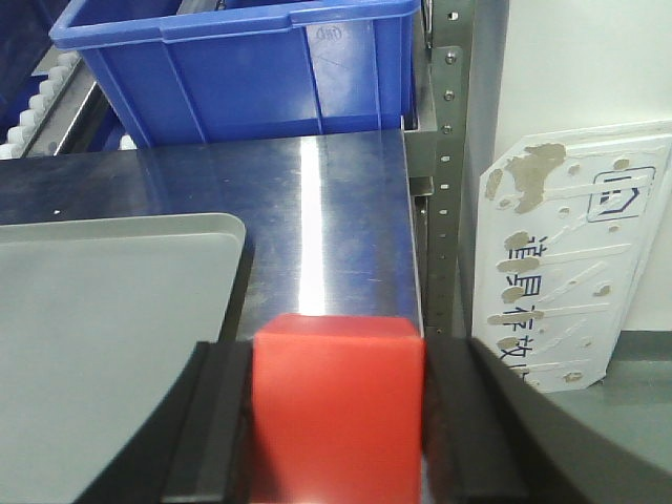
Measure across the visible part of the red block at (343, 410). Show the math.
True span ≈ 3.1 cm
Endpoints: (253, 408), (420, 412)
Span in the image = √((420 - 253)² + (412 - 408)²) = 167 px
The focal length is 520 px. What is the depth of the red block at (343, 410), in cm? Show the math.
Depth = focal length × true span / span in the image = 520 × 3.1 / 167 = 9.7 cm
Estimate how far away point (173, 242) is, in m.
0.468
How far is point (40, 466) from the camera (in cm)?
31.7
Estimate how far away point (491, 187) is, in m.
0.846
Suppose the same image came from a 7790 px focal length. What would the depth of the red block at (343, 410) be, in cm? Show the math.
Depth = focal length × true span / span in the image = 7790 × 3.1 / 167 = 144.6 cm
